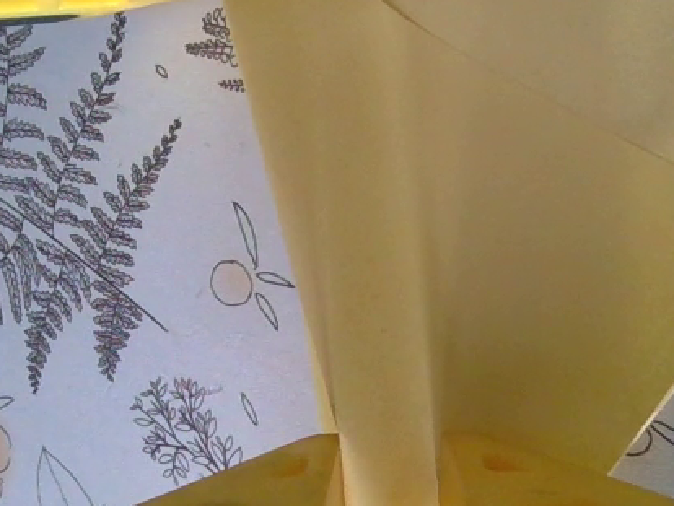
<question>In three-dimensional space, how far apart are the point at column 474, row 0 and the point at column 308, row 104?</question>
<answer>1.2 inches</answer>
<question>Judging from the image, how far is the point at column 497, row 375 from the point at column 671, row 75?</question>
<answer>1.9 inches</answer>
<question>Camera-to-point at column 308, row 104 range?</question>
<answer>3.9 inches</answer>
